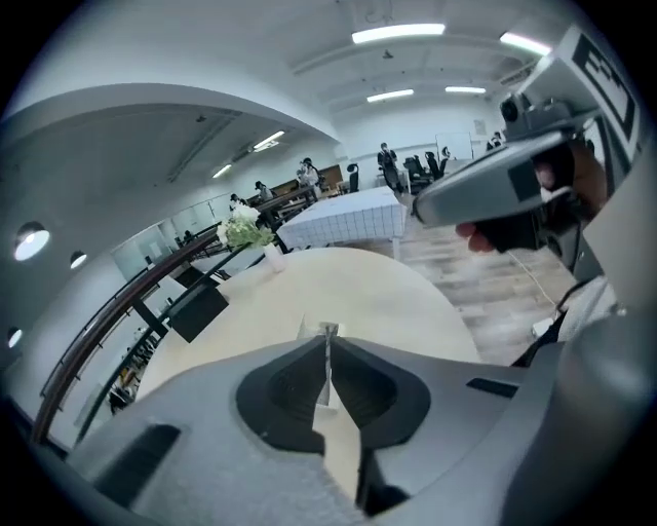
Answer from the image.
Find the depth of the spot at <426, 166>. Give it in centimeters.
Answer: 412.5cm
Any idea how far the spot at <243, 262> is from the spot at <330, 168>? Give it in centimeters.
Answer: 400.6cm
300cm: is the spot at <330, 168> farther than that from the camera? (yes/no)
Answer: Yes
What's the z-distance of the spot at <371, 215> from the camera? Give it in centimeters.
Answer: 105.2cm
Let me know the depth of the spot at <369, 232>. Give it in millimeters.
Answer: 1125mm
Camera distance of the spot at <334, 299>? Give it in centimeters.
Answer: 40.1cm
